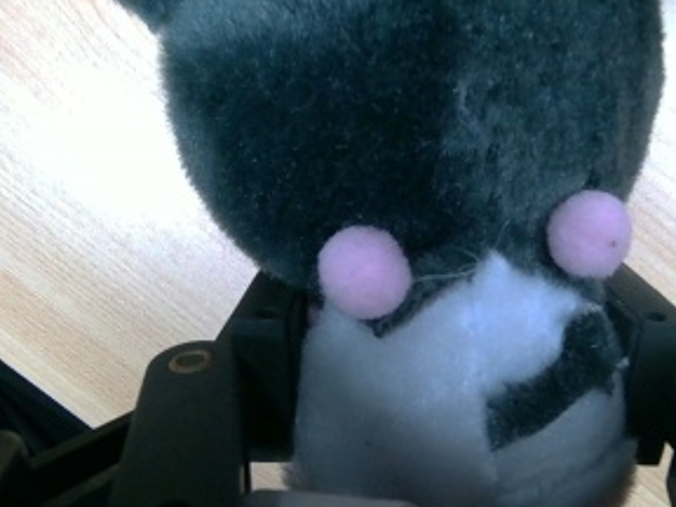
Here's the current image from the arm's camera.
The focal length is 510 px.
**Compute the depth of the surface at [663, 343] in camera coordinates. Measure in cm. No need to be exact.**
7

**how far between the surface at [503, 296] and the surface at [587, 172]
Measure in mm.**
19

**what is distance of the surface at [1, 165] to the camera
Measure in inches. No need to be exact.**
8

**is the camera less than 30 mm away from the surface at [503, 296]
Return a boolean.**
False

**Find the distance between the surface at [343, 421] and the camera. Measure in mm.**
72

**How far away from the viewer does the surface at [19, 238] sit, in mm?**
201

